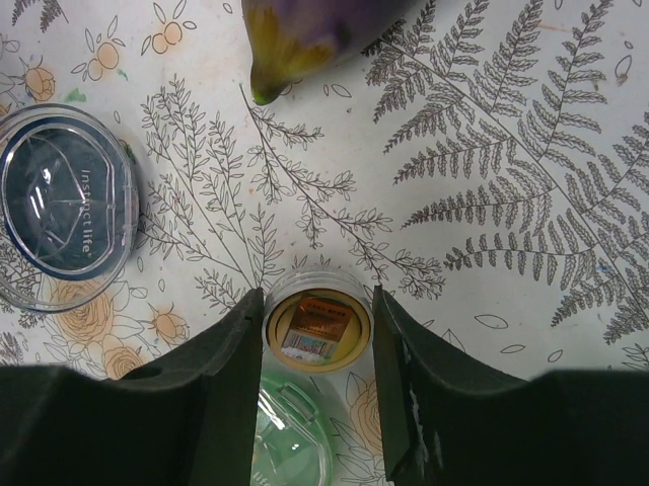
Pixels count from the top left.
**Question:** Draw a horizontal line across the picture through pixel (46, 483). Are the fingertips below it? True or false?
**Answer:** False.

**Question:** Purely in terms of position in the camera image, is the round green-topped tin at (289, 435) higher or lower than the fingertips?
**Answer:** Lower.

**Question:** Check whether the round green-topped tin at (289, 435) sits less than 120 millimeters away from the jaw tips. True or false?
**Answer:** True.

